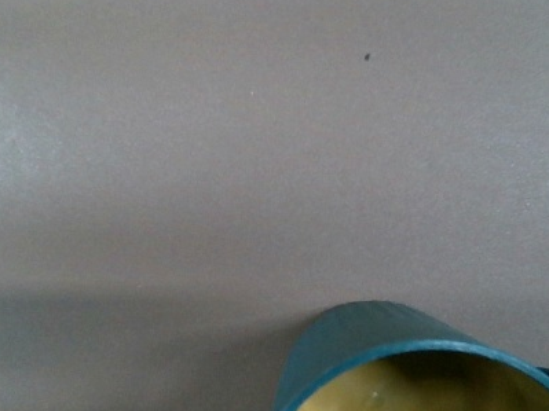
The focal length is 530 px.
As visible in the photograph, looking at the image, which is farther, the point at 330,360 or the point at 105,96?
the point at 105,96

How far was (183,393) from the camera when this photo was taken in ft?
0.715

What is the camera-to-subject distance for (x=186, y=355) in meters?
0.219

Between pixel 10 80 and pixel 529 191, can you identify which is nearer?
pixel 529 191

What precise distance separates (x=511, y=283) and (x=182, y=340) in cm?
13.4

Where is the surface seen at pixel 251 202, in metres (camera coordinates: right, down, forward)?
(-0.009, -0.001, 0.219)

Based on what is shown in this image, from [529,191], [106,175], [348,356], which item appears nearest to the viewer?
[348,356]

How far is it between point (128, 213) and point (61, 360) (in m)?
0.069

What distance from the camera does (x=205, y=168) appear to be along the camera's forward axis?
0.222 meters

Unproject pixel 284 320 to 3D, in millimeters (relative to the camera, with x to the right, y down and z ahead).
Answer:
(4, 47, 214)

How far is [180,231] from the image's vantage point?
222 mm

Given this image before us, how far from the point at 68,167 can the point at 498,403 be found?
0.630 ft

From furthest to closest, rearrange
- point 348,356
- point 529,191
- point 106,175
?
point 106,175
point 529,191
point 348,356

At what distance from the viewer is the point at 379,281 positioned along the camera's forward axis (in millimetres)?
210

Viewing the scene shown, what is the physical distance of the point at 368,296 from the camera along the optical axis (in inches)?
8.28

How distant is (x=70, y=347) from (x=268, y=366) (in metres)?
0.085

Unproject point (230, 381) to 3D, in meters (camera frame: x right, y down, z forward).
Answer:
(-0.018, 0.073, 0.216)

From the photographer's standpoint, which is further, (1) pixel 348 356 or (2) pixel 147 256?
(2) pixel 147 256

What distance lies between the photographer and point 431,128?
0.690ft

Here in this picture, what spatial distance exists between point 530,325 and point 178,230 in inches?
5.76

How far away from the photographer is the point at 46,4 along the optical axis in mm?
236

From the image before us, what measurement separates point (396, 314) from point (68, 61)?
170 millimetres

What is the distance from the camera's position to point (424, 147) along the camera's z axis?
0.210 metres
